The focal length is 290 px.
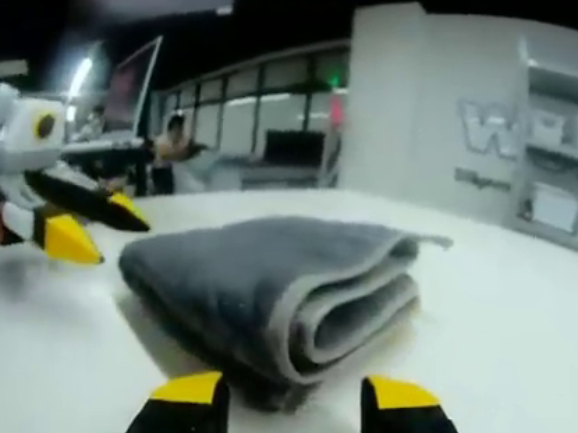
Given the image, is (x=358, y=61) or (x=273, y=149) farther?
(x=273, y=149)

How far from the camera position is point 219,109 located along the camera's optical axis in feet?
16.06

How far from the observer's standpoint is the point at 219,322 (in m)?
0.12

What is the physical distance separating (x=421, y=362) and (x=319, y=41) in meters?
4.11

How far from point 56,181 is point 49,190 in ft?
0.04

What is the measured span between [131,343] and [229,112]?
16.561ft

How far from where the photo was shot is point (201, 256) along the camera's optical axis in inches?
6.13

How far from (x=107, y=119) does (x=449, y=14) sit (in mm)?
3013

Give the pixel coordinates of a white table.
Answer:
(546,369)

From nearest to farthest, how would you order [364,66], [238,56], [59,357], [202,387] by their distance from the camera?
[202,387] → [59,357] → [364,66] → [238,56]

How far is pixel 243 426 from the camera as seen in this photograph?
10.9 cm

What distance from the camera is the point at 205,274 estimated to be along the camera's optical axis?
0.441 feet

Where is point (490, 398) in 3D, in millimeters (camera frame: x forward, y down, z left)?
(122, 107, -125)

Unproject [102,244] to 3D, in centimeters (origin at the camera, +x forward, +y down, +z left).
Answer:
(31.6, 3.0, 23.4)

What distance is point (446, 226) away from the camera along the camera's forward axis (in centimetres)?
67.4

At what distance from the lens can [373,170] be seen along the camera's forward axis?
2.62 meters

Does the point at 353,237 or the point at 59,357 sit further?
the point at 353,237

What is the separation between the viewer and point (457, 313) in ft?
0.76
